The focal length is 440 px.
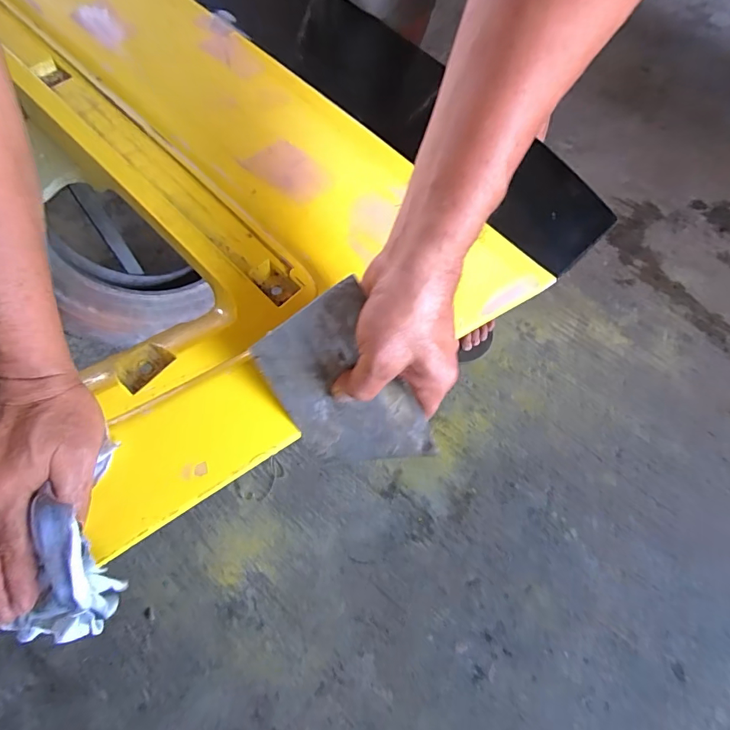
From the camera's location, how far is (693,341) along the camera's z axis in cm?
87.1

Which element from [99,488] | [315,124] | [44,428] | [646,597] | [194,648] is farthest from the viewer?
[194,648]

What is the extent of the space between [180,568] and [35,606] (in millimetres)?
649

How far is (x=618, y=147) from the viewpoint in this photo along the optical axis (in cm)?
120.1

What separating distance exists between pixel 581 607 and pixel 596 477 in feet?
0.712

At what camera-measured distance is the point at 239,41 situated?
1.612 ft

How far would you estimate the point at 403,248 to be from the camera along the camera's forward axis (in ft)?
0.895

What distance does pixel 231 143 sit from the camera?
0.425 m

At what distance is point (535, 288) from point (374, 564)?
1.919 ft

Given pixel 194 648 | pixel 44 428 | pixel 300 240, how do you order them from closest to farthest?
1. pixel 44 428
2. pixel 300 240
3. pixel 194 648

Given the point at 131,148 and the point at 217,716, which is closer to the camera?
the point at 131,148

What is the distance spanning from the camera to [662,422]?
0.823 m

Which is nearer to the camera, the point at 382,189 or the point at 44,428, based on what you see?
the point at 44,428

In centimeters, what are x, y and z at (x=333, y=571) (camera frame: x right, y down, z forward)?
(-5.7, 37.8, 80.7)

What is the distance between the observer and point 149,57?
18.81 inches

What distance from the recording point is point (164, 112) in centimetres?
43.7

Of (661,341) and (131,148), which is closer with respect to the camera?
(131,148)

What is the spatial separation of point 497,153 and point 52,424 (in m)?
0.333

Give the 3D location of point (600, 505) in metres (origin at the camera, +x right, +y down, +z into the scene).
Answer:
(0.417, 0.248, 0.778)

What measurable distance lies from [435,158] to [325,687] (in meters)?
0.830

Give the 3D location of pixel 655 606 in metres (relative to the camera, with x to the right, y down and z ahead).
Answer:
(0.473, 0.394, 0.717)

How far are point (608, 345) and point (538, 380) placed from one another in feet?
0.502

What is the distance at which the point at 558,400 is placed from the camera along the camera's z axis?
2.830ft
